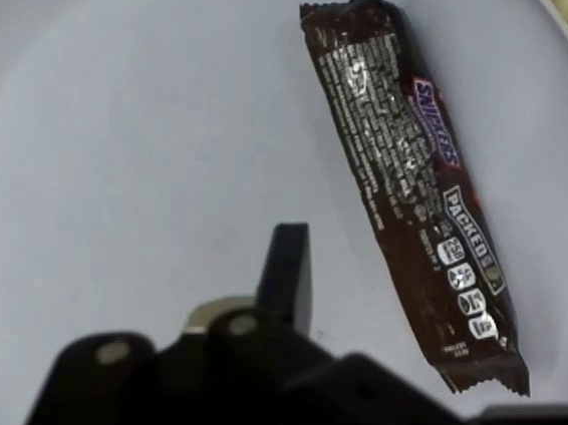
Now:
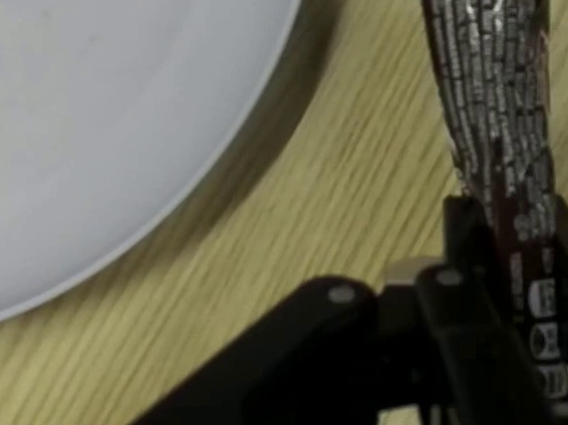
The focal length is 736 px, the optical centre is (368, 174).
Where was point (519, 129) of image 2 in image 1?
moved
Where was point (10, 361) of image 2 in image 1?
out of view
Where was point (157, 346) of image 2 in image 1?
out of view
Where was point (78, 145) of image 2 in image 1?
out of view
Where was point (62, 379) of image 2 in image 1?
out of view
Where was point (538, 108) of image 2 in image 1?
moved
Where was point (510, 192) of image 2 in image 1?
moved
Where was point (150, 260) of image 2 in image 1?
out of view
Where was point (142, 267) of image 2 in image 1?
out of view
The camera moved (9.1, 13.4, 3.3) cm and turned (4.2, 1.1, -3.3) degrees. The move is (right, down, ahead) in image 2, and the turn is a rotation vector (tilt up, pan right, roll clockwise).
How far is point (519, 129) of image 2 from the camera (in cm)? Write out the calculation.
Match in image 1: it moved, so can't triangulate
Depth ≈ 15.5 cm
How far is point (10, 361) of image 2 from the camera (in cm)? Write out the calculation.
Match in image 1: out of view, so can't triangulate
Depth ≈ 21.4 cm
